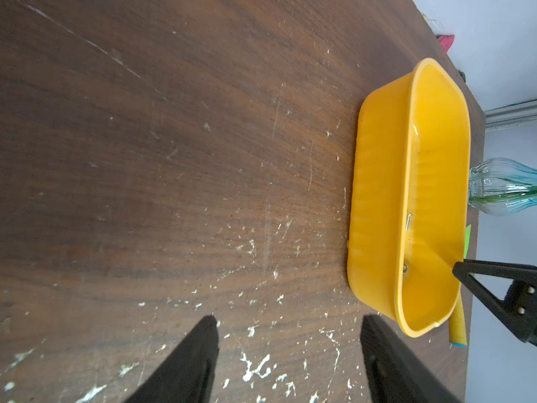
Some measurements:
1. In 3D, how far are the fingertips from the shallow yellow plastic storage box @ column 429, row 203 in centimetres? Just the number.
29.2
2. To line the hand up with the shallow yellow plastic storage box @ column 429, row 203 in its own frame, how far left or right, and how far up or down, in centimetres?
19.4 right, 5.7 down
